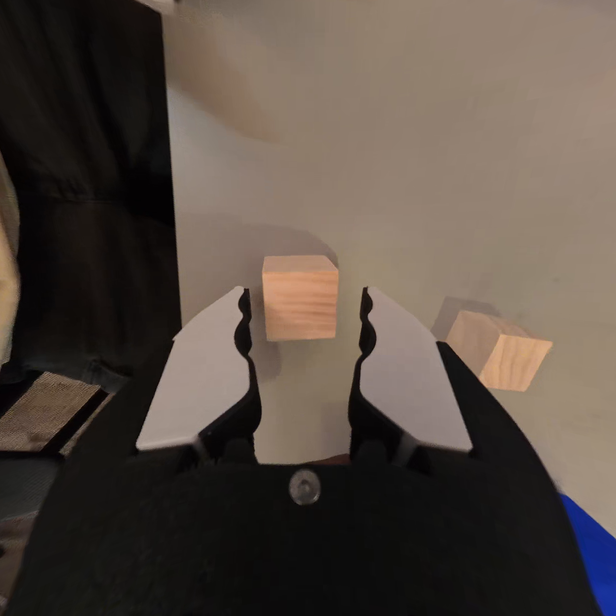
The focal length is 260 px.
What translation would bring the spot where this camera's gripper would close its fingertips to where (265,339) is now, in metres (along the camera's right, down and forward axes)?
(-0.029, 0.032, 0.040)

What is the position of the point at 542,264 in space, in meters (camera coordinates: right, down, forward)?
(0.167, -0.031, 0.184)

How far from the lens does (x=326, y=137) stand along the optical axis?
141 millimetres

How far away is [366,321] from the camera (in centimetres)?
10.0

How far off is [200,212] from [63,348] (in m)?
0.30

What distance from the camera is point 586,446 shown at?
27.3cm

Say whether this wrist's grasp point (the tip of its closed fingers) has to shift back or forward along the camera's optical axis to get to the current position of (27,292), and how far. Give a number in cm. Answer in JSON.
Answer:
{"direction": "forward", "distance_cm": 13.7}

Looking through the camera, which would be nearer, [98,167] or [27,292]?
[98,167]

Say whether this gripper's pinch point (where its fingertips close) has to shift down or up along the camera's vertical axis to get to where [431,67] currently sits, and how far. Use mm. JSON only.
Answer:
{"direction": "up", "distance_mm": 115}

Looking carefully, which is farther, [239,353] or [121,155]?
[121,155]

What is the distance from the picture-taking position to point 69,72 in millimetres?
223

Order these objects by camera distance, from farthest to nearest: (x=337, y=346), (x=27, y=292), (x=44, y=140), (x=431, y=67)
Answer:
1. (x=27, y=292)
2. (x=44, y=140)
3. (x=337, y=346)
4. (x=431, y=67)

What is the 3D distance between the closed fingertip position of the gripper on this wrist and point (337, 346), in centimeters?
6.6

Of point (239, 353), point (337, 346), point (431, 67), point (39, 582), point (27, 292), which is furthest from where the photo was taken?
point (27, 292)

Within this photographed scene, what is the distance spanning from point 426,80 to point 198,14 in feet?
0.37

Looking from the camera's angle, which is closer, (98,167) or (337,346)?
(337,346)

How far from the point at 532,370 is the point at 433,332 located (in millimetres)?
63

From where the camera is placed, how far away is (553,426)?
25.4 centimetres

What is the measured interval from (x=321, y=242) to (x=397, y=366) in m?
0.10

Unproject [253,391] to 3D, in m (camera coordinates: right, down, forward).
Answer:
(-0.015, 0.024, 0.072)

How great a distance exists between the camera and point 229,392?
0.07m

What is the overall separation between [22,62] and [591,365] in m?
0.55

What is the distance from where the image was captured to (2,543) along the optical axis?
4.198 ft

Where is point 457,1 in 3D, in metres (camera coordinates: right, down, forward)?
(0.072, -0.148, 0.125)

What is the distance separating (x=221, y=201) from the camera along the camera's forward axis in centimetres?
14.7

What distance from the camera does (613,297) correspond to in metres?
0.20
